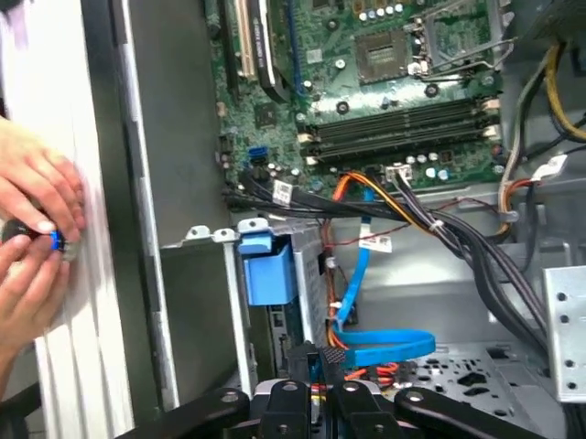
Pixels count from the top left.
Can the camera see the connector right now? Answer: yep
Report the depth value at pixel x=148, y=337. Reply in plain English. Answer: 20.0 centimetres from the camera.
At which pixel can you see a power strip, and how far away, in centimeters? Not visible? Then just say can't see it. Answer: can't see it
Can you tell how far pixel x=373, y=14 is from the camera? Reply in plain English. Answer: That's 30.5 centimetres.
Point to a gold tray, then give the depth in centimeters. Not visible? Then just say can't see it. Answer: can't see it
